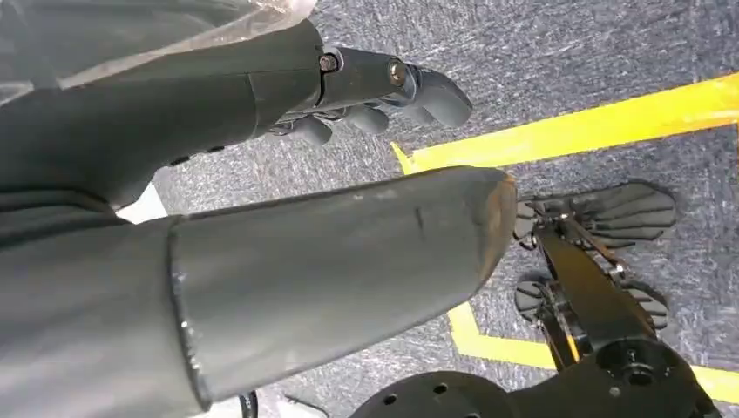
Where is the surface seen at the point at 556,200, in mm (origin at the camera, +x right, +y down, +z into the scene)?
(271, -23, 571)

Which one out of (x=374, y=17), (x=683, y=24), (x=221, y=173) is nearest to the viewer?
(x=683, y=24)

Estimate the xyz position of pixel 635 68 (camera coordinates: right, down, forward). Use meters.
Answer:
(0.321, -0.184, 0.464)

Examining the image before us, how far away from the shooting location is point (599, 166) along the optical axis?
529 millimetres

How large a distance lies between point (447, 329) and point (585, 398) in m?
0.592

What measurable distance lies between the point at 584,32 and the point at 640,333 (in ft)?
1.257

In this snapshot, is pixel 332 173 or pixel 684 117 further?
pixel 332 173

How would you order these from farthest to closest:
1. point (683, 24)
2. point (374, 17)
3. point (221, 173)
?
1. point (221, 173)
2. point (374, 17)
3. point (683, 24)

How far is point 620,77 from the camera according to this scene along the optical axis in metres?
0.476

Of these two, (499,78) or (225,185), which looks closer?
(499,78)

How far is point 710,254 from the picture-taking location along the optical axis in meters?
0.503

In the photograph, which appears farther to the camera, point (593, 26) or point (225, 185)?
point (225, 185)

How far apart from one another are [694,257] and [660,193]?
0.359 ft

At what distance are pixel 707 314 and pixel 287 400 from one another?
49.27 inches

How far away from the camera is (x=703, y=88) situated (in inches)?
17.30

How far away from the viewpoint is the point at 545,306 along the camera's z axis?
0.621 m

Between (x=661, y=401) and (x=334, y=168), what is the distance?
68.7cm

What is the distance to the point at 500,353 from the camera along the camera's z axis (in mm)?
765

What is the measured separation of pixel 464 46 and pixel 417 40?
3.15 inches

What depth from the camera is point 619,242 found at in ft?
1.777

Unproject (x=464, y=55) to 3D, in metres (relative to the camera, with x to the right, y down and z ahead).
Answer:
(0.129, -0.244, 0.568)

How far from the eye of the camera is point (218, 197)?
110.9 cm

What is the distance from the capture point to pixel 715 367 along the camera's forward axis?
1.842 feet
